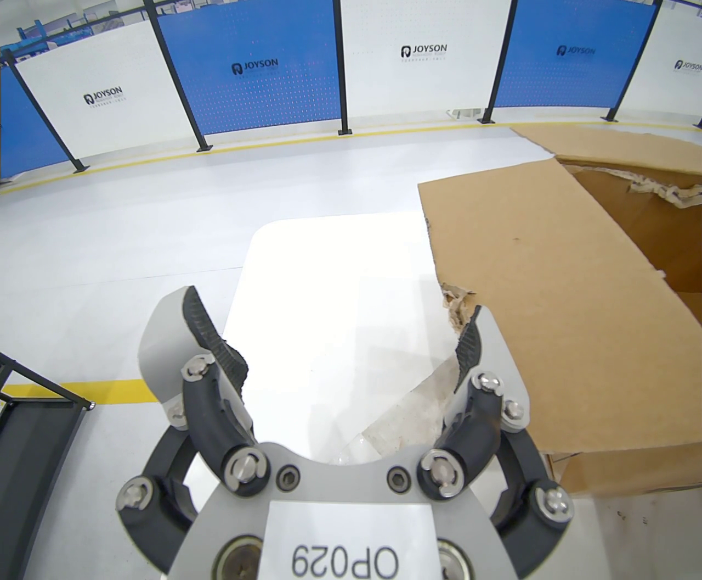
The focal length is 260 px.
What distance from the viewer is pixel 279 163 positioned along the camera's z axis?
7.324ft

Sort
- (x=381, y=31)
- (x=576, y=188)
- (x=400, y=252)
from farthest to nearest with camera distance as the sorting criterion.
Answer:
(x=381, y=31), (x=400, y=252), (x=576, y=188)

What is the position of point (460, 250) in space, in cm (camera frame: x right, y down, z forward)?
(8.1, -3.1, 17.5)

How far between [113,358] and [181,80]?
2.428 m

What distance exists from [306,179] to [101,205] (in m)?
1.682

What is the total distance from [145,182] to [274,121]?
1.304 metres

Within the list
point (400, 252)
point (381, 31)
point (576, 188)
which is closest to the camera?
point (576, 188)

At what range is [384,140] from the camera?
7.949 feet

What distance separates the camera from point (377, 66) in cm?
219.7

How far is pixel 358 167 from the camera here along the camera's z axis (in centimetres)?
211.0

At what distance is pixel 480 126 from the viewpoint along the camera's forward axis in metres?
2.532

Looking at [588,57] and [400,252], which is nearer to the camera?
[400,252]

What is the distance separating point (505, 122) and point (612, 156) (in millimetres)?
3207

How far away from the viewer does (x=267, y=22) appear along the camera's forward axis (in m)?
1.920

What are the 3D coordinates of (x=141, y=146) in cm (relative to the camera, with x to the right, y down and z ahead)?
(-201.9, -151.9, 253.2)

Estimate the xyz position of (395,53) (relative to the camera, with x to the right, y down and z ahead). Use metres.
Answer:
(0.461, -2.062, 2.124)

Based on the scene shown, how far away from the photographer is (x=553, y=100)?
7.900ft

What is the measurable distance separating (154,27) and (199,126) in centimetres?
78.0

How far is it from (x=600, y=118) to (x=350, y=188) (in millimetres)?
2987

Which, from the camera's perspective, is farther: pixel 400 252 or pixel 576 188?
pixel 400 252

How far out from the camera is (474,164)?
2.045 meters

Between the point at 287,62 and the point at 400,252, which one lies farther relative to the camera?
the point at 287,62

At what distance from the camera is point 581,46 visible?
204.6cm
